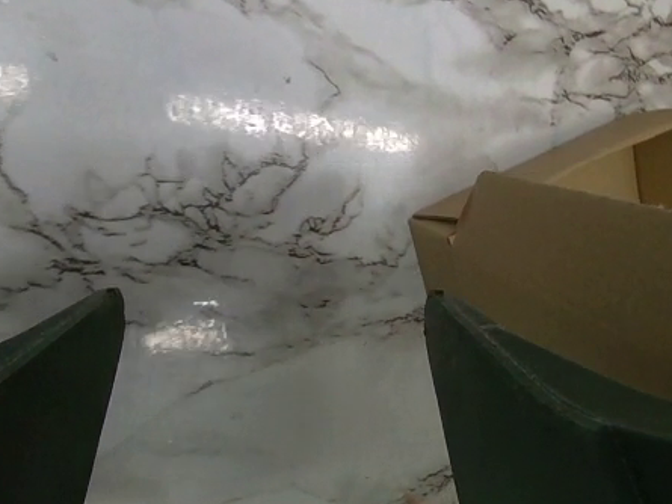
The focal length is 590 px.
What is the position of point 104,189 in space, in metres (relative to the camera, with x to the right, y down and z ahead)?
(-0.069, -0.019, 0.170)

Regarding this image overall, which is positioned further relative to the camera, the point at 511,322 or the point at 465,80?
the point at 465,80

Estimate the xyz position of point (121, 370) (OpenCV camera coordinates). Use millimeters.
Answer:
(-67, 37, 182)

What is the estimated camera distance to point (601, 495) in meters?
0.07

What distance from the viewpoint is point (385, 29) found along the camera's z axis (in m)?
0.21

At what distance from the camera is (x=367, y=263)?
0.22 metres

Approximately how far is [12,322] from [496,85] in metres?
0.20

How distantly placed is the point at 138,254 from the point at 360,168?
0.08m

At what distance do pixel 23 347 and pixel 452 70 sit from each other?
18.4 cm

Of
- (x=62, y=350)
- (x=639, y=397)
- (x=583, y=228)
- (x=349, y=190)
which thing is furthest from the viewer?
(x=349, y=190)

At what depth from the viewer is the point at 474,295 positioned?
196 millimetres

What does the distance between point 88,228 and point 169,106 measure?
0.04 meters

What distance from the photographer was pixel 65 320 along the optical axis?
0.383 feet

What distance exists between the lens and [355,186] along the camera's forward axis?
0.705ft

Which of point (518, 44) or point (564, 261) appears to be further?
point (518, 44)

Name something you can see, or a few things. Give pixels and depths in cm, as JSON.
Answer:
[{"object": "paper box", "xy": [594, 269], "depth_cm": 15.0}]

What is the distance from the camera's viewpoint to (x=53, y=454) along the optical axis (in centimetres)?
10.6

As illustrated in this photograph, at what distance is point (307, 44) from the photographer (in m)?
0.20
